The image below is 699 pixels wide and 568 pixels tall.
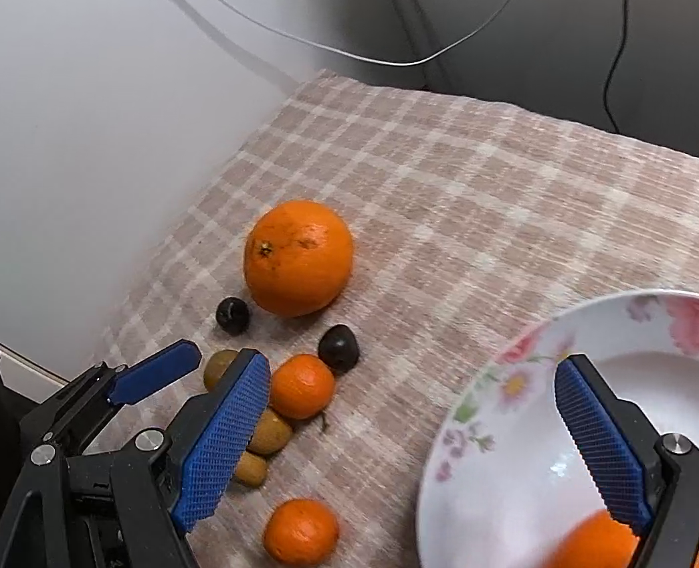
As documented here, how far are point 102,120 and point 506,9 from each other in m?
0.417

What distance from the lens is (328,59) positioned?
43.7 centimetres

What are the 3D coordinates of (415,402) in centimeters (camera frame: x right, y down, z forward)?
(3.3, 6.2, 20.6)

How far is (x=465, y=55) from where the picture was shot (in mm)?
439

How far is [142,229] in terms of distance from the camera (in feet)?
1.283

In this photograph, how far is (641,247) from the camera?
0.181 metres

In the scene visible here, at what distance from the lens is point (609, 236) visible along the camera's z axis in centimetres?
19.4

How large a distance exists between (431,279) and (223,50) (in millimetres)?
317

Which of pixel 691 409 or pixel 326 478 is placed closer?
pixel 691 409

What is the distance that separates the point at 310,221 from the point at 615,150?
201mm

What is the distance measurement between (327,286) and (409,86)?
0.421 meters

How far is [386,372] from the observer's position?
0.222 meters

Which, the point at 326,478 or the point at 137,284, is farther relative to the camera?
the point at 137,284

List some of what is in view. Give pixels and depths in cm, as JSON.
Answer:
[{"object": "checked cloth", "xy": [540, 198], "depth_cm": 22.7}, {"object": "floral white plate", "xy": [661, 379], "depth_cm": 13.9}, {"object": "large orange", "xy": [297, 257], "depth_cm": 23.1}]

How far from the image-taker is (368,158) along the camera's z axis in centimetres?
31.7

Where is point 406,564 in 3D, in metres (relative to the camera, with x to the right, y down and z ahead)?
(0.021, 0.135, 0.163)

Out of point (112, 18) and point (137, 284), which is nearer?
point (112, 18)

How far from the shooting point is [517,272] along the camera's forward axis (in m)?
0.213
